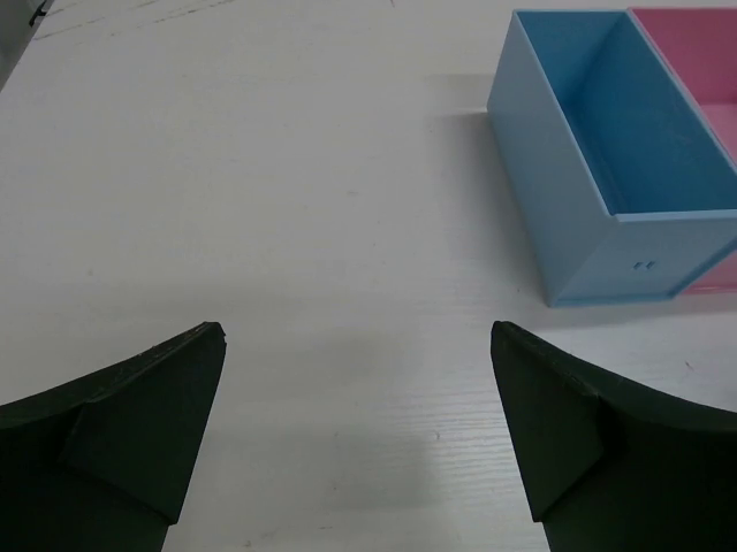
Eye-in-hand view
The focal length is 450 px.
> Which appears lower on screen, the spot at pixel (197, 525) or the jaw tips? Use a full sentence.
In the picture, the spot at pixel (197, 525) appears lower than the jaw tips.
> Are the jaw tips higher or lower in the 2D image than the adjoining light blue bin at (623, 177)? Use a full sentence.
The jaw tips are lower in the 2D image.
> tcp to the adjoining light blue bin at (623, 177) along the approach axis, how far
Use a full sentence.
In the gripper's forward direction, the gap from the tips to the adjoining light blue bin at (623, 177) measures 14.4cm.
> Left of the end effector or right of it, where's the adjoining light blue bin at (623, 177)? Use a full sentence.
Aligning the TCP with the adjoining light blue bin at (623, 177) requires a shift to the right.
